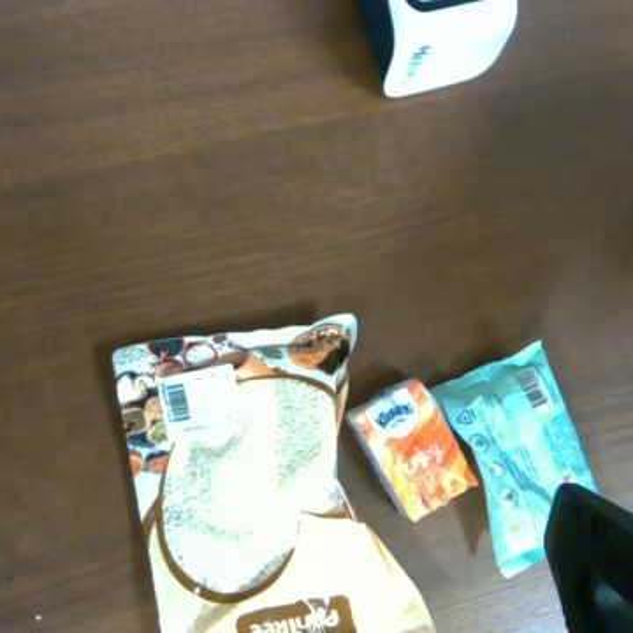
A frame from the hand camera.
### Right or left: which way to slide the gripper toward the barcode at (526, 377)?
Hmm, right.

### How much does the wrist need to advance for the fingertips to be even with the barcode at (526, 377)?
About 23.8 cm.

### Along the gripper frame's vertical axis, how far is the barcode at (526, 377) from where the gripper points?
The gripper should go 12.1 cm down.

